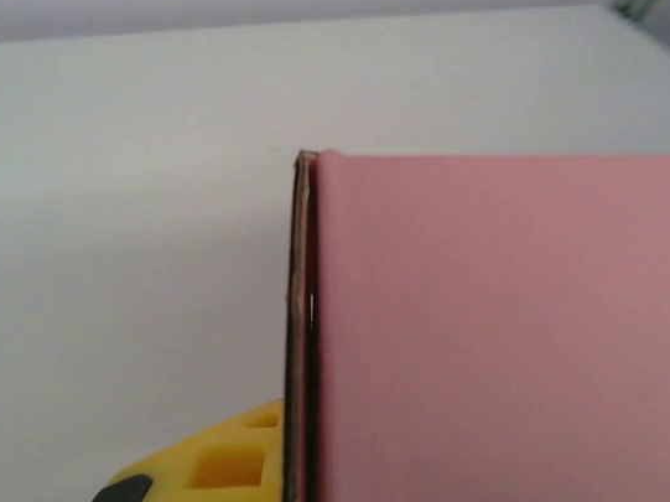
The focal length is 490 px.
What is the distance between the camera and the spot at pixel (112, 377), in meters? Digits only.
0.226
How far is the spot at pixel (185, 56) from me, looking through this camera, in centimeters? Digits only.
39.3
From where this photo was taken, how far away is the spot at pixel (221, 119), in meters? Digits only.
0.354
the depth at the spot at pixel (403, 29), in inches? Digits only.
19.3
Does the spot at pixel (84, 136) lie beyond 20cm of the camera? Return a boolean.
True
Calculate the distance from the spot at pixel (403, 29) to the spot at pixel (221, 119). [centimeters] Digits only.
24.2
